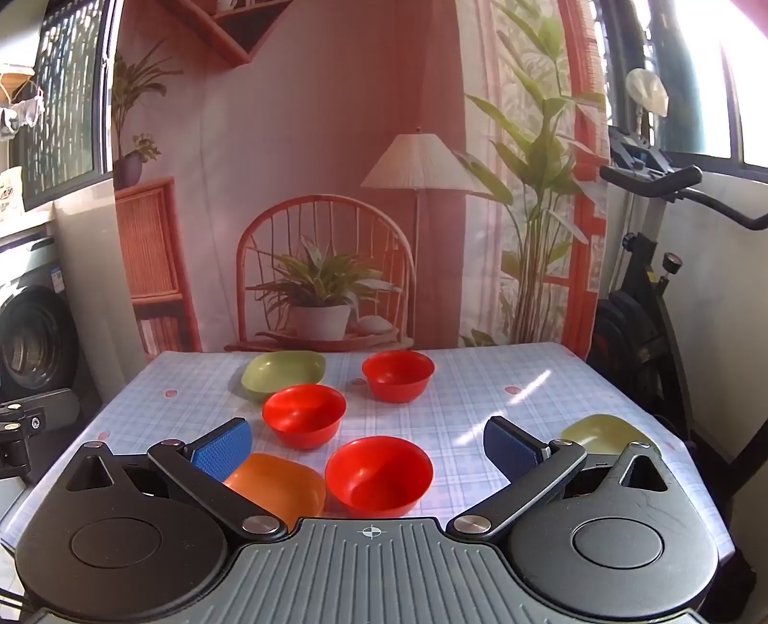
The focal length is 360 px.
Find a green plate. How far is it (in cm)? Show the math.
Location: (283, 372)
Edges: (241, 383), (324, 357)
Apparent span = √((324 − 241)² + (383 − 357)²) = 87 px
Real span ≈ 16.3 cm
Depth = focal length × real span ÷ apparent span = 360 × 16.3 ÷ 87 = 67.4 cm
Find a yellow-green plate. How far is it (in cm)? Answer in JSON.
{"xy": [605, 432], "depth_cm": 43.4}
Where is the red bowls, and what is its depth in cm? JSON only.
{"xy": [379, 473], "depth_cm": 41.6}
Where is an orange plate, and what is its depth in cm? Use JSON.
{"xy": [283, 485], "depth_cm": 39.9}
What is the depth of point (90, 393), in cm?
128.7
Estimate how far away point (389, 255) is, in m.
0.790
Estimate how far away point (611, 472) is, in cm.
6.7
